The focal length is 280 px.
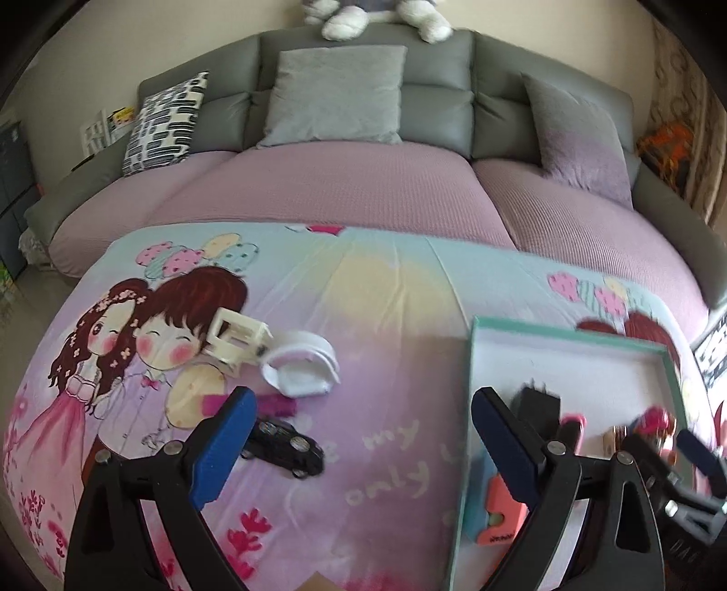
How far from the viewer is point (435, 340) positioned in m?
0.244

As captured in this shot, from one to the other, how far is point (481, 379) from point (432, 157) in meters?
0.608

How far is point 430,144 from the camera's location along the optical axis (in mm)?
737

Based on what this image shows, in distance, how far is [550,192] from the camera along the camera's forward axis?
509mm

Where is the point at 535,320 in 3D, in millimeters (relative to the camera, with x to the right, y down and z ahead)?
(182, 8, 254)

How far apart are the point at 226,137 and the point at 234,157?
29.1 centimetres

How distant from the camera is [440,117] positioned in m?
0.690

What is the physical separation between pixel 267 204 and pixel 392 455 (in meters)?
0.427

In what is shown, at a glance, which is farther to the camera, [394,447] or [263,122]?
[263,122]

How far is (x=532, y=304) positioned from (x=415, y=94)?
78.7cm

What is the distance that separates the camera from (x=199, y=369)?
221 mm

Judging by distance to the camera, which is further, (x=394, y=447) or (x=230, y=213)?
(x=230, y=213)

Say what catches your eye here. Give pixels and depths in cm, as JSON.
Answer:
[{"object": "black toy car", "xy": [284, 447], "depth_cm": 16.2}]

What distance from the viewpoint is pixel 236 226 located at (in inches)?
14.97

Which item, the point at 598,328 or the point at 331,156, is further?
the point at 331,156

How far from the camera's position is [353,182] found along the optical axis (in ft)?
1.568

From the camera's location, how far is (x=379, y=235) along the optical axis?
1.168ft

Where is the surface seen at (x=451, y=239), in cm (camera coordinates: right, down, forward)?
(12.3, -10.1, 36.1)
